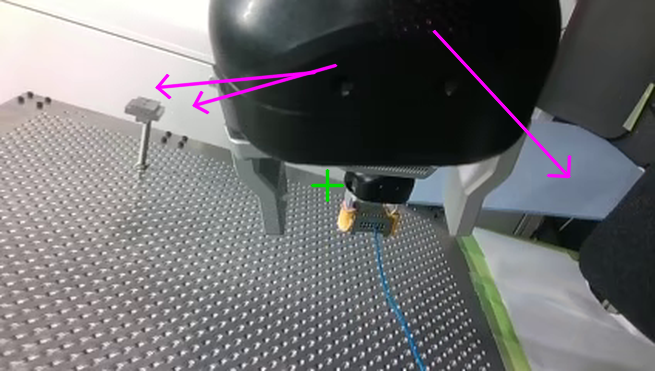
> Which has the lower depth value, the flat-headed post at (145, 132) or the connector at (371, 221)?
connector
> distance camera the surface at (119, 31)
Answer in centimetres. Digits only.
120.6
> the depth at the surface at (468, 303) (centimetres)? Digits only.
69.5
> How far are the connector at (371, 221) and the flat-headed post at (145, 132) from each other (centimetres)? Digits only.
39.5
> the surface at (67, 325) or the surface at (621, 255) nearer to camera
surface at (67, 325)
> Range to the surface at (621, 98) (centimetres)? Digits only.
125.6
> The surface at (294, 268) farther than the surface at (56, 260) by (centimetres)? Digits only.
12.3
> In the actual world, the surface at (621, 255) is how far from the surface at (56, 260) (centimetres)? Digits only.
93.5
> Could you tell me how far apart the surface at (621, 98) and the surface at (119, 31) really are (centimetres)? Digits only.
132.6
